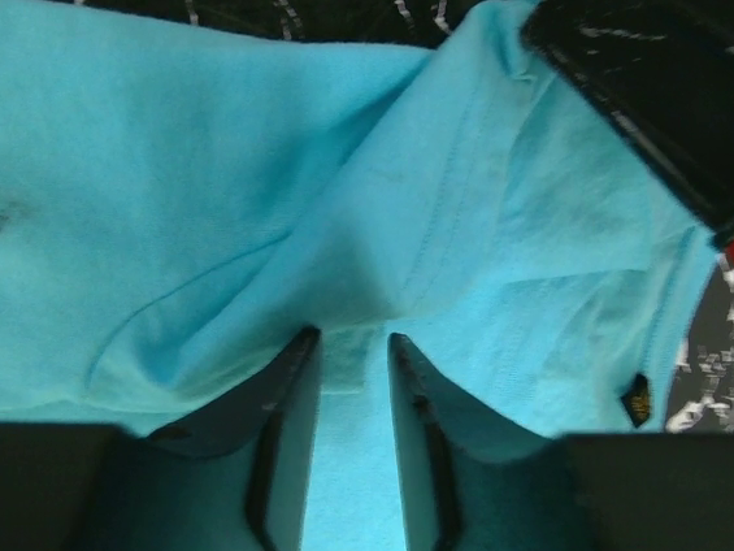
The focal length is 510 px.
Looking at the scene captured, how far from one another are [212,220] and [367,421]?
0.279 ft

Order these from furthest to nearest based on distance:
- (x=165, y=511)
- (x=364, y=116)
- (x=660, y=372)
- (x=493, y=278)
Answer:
(x=660, y=372), (x=493, y=278), (x=364, y=116), (x=165, y=511)

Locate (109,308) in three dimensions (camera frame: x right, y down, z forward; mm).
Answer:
(-62, 8, 121)

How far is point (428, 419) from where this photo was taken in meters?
0.084

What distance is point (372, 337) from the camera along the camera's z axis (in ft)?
0.515

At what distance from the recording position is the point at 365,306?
0.136m

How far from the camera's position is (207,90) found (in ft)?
0.390

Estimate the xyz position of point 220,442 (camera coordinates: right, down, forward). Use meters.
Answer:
(-0.020, 0.023, 0.069)

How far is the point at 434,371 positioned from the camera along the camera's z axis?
0.112 metres

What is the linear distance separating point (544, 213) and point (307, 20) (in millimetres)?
91

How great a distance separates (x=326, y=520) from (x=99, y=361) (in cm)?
9.6

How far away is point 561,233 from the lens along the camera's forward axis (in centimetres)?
16.5

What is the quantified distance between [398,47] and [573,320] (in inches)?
4.71

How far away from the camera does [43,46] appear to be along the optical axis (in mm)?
105

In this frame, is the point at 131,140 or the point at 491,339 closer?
the point at 131,140

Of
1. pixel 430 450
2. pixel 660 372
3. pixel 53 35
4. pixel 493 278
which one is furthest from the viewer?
pixel 660 372

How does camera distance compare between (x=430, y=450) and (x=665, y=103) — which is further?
(x=665, y=103)

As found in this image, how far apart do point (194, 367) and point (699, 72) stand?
13.0 cm

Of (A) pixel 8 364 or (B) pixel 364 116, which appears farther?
(B) pixel 364 116

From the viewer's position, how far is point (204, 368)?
4.88 inches

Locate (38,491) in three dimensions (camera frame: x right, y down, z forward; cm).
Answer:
(-2.0, 1.3, 3.1)

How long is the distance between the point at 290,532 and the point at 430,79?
0.111 metres

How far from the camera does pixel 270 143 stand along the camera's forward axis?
5.06 inches
